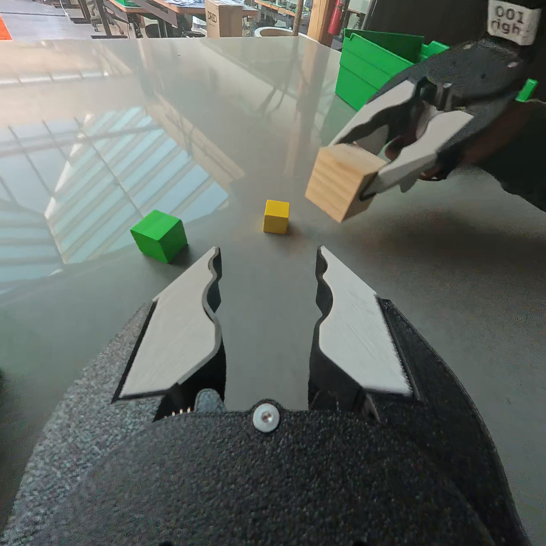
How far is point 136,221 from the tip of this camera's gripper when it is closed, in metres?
0.168

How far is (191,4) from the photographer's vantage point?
1761mm

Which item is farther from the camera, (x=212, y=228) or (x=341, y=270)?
(x=212, y=228)

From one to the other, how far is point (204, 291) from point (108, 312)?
0.430ft

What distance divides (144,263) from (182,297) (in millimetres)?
141

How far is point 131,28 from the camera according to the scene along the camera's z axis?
3040mm

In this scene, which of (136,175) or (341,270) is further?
(136,175)

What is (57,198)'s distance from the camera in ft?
0.793

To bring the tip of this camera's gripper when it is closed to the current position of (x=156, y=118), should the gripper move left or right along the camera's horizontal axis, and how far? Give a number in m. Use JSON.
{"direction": "left", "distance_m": 0.186}

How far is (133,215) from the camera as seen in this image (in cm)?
24.0

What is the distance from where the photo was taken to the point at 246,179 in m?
0.300

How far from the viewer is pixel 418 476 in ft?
0.143

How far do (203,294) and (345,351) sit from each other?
5.9cm

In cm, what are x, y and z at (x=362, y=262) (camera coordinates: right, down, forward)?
(9.4, -1.2, 24.1)

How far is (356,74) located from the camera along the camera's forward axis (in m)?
0.452

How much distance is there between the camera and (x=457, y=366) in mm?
186

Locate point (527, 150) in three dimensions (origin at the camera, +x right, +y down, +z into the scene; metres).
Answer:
(0.257, -0.124, 0.232)

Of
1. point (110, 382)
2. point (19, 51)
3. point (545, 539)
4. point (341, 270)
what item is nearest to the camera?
point (110, 382)

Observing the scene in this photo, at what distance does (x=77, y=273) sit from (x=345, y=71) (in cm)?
59.7

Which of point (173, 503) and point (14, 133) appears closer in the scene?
point (173, 503)

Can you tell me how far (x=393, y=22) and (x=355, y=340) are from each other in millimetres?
1350

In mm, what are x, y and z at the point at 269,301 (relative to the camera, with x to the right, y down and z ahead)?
(-3, 25, 201)

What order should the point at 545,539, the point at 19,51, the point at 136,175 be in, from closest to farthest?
the point at 545,539 < the point at 136,175 < the point at 19,51

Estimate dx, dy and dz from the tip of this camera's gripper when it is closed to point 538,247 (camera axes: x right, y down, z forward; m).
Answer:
(0.335, -0.018, 0.136)

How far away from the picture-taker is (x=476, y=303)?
22.7 cm

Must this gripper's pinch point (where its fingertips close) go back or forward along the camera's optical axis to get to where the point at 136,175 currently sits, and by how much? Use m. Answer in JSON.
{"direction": "forward", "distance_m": 0.127}

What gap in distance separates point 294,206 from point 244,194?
0.064m
